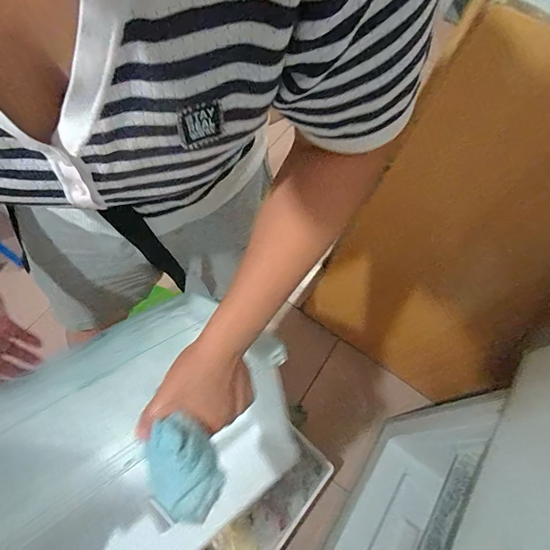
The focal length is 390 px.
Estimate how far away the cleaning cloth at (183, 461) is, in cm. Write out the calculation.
Edge pixels: (183, 414), (184, 523)
Physical size ≈ 9.0 cm
Size in the image = √((184 − 183)² + (523 − 414)²) = 109 px
Depth = focal length × physical size / size in the image = 390 × 9.0 / 109 = 32.2 cm
